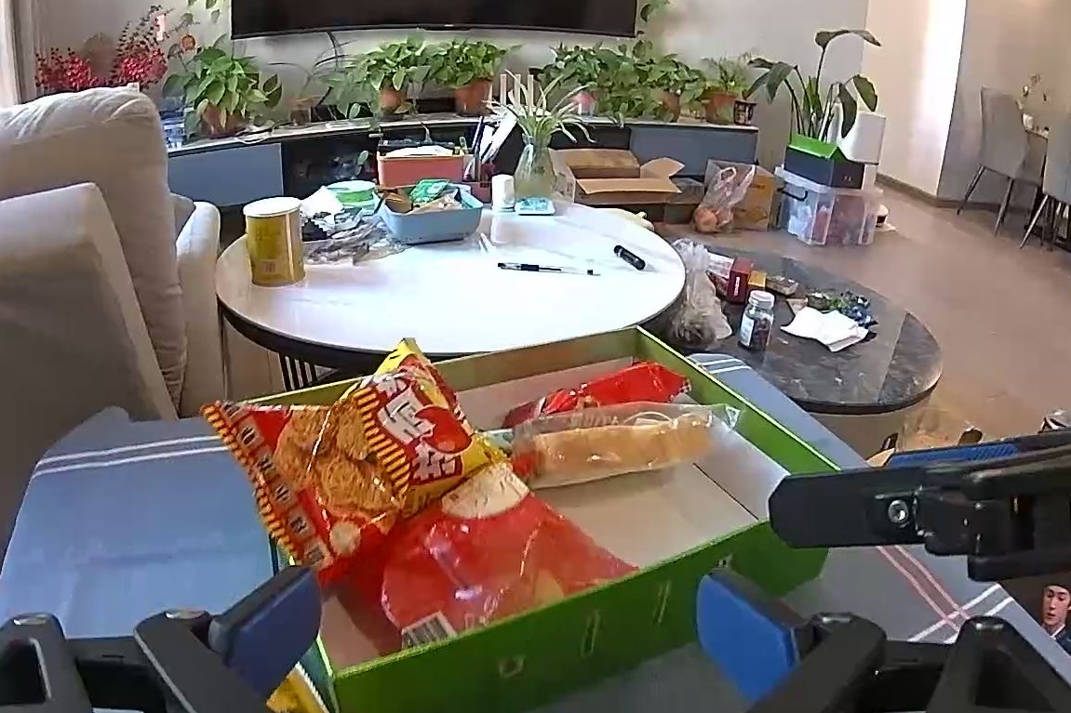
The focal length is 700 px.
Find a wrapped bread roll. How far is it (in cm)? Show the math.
Pixel: (615, 440)
Edges: (609, 405), (621, 476)
Size in the image = √((621 - 609)² + (476 - 405)²) = 72 px
Actual size ≈ 3.9 cm
Distance = focal length · actual size / size in the image = 700 · 3.9 / 72 = 37.9 cm
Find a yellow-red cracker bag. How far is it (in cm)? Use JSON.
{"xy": [356, 474], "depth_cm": 30.5}
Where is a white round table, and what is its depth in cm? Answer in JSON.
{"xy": [451, 297], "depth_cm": 93.9}
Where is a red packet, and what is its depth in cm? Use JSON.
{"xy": [598, 388], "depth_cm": 40.7}
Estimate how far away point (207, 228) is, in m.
0.932
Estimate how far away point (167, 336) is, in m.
0.672
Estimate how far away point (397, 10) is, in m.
2.205
